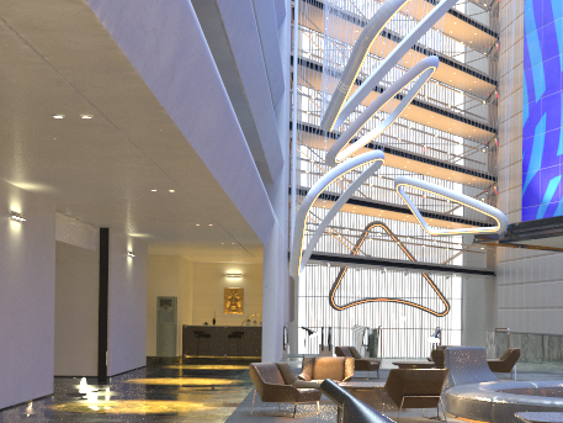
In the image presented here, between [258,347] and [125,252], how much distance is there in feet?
37.2

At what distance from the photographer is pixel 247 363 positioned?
33038 millimetres

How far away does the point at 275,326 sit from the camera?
1200 inches

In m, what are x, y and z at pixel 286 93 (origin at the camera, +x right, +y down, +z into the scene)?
(0.19, -4.12, 38.84)

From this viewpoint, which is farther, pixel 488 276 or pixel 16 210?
pixel 488 276

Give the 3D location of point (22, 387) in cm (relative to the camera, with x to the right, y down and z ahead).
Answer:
(-418, 285, 1768)

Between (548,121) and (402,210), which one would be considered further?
(402,210)

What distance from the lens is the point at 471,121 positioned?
5696cm

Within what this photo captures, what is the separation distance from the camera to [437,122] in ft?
185

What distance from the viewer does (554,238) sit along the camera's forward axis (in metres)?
37.5

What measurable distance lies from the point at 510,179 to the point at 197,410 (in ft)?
138

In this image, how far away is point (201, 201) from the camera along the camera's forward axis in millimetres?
19387

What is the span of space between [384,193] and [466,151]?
346 inches

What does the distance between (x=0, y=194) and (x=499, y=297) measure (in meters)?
44.3

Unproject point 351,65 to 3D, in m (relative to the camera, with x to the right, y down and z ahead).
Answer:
(1.54, -3.15, 24.12)

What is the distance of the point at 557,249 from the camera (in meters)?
44.3

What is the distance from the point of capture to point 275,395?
51.7ft

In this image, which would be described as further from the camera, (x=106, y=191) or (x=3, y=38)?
(x=106, y=191)

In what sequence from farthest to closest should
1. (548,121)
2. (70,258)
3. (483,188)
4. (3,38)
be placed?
(483,188), (548,121), (70,258), (3,38)

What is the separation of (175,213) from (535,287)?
33.4 m

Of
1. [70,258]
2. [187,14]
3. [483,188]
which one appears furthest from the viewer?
[483,188]

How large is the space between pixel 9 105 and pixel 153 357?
26.9 metres

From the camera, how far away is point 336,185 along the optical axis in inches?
1816
